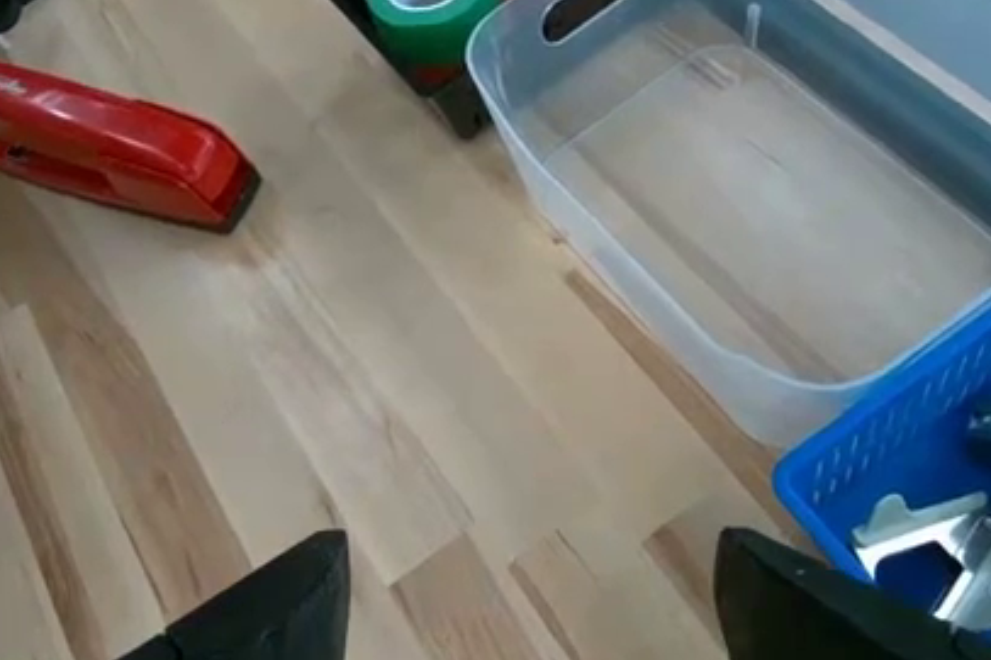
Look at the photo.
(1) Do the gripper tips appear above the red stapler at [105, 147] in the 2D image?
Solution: no
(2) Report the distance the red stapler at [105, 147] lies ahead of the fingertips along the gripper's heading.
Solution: 0.304 m
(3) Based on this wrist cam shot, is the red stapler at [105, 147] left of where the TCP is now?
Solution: yes
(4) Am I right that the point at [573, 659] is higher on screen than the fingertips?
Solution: no
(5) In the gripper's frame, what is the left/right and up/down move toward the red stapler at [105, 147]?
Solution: left 0.188 m, up 0.048 m
